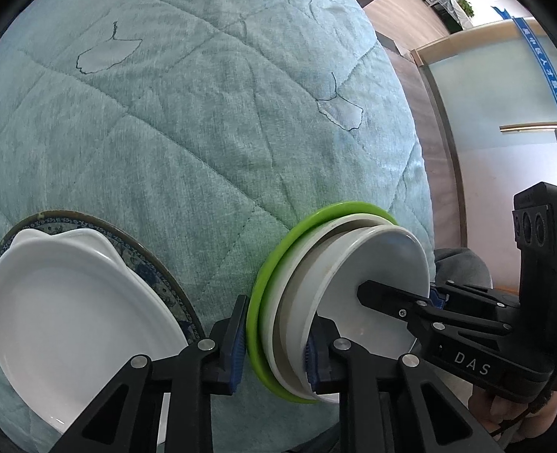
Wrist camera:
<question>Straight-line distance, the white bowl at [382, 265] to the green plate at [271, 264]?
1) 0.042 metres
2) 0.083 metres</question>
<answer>2)</answer>
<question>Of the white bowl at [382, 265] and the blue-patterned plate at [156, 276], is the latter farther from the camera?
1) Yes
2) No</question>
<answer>2)</answer>
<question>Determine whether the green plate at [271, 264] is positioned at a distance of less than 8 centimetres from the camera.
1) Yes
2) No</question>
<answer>2)</answer>
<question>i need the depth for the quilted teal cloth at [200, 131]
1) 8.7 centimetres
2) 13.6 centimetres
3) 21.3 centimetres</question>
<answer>2)</answer>
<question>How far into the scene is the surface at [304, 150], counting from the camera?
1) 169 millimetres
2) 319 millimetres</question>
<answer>1)</answer>
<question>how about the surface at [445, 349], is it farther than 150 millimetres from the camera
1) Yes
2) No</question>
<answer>2)</answer>
